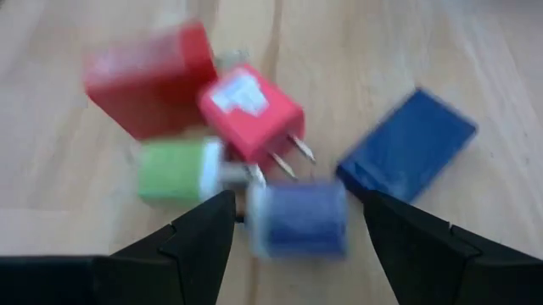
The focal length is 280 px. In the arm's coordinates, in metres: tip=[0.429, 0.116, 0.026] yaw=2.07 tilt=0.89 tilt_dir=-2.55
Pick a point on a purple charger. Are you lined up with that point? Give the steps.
Purple charger: pixel (301, 219)
Where the gripper would land if it went straight down: (299, 200)
Offset right in the picture ≈ 0.001 m
Offset up in the picture ≈ -0.009 m
Picture right, in the arm's axes = (cos(yaw), sin(yaw)) = (cos(2.07), sin(2.07)) = (-0.479, 0.878)
Picture up, in the arm's axes = (-sin(yaw), cos(yaw)) = (-0.878, -0.479)
Move = offset right * picture right + offset up * picture up = 0.001 * (-0.479, 0.878) + (-0.009) * (-0.878, -0.479) = (0.007, 0.005) m
New position = tip + move = (0.429, 0.116) + (0.007, 0.005) = (0.436, 0.121) m
Distance to move = sqrt(0.007^2 + 0.005^2) = 0.009 m
Lined up (within 0.02 m)? 0.009 < 0.02, so yes
